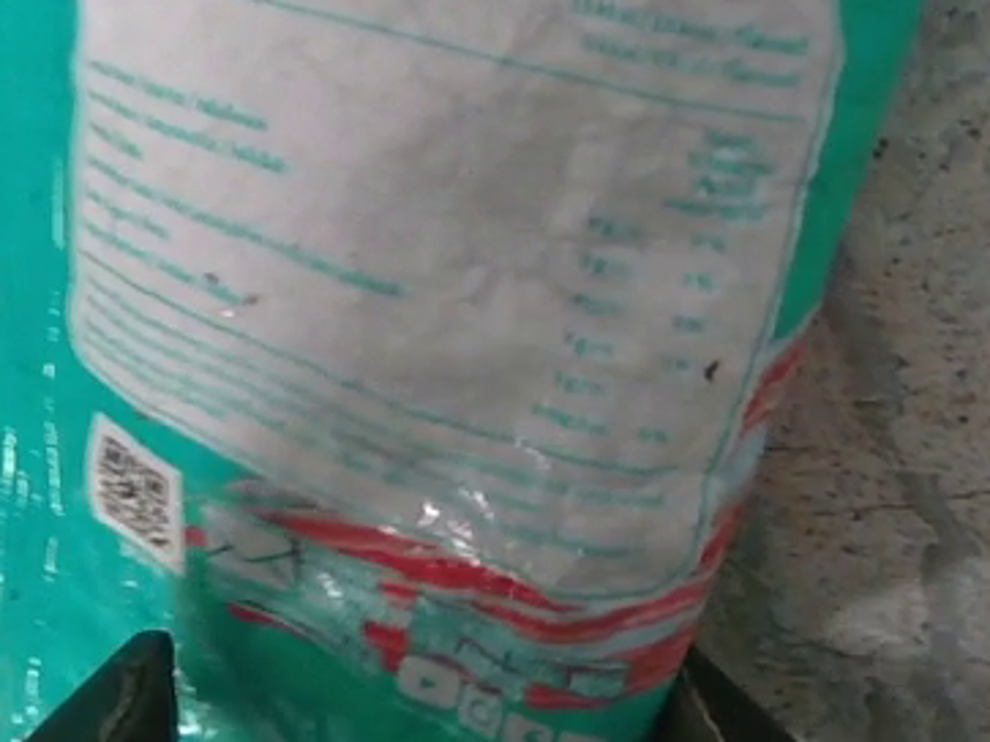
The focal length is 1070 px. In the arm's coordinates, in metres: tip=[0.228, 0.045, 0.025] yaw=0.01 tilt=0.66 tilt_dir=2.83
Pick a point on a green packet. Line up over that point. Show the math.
Green packet: at (361, 47)
Where the gripper would land: (404, 686)
Offset right in the image ≈ 0.004 m
Offset up in the image ≈ 0.056 m
Image right, in the arm's axes = (cos(yaw), sin(yaw)) = (cos(0.01), sin(0.01)) = (1.000, 0.010)
Image up, in the arm's axes = (-sin(yaw), cos(yaw)) = (-0.010, 1.000)
Move = offset right × image right + offset up × image up = 0.004 × (1.000, 0.010) + 0.056 × (-0.010, 1.000) = (0.003, 0.056) m
Goal = tip + move = (0.228, 0.045) + (0.003, 0.056) = (0.231, 0.101) m
Length of the move = √(0.003² + 0.056²) = 0.056 m
Lined up before moving (within 0.02 m)? 0.056 ≥ 0.02, so no
